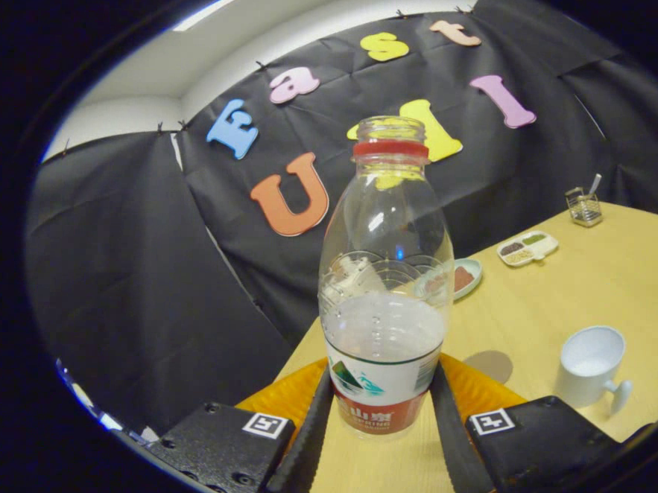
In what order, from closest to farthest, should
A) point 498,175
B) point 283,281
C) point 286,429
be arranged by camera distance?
point 286,429, point 498,175, point 283,281

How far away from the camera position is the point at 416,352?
0.276 feet

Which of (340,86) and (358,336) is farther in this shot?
(340,86)

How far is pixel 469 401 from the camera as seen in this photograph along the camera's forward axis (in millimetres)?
69

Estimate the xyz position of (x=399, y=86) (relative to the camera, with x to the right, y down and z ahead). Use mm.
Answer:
(196, -645, 642)

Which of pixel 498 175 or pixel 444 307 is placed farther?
pixel 498 175

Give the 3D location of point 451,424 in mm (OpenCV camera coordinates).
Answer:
(42, 76, 59)

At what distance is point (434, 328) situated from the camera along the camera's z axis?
3.35 inches

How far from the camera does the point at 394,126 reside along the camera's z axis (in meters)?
0.083

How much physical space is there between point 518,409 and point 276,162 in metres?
0.932

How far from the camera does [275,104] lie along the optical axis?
2.583 ft

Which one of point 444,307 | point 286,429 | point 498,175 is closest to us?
point 286,429

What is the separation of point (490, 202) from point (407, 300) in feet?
2.363

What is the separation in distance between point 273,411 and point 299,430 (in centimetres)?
1.8

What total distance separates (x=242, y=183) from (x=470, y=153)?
0.824 m

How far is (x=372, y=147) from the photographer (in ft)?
0.280

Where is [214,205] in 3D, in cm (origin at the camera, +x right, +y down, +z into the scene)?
(-48.5, -20.2, 93.6)

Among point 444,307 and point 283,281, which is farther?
point 283,281

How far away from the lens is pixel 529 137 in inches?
20.50

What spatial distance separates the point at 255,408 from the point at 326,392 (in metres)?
0.038

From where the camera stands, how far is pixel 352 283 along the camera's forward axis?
87 mm

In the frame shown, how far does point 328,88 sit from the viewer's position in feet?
2.351

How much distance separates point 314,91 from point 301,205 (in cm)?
50.6
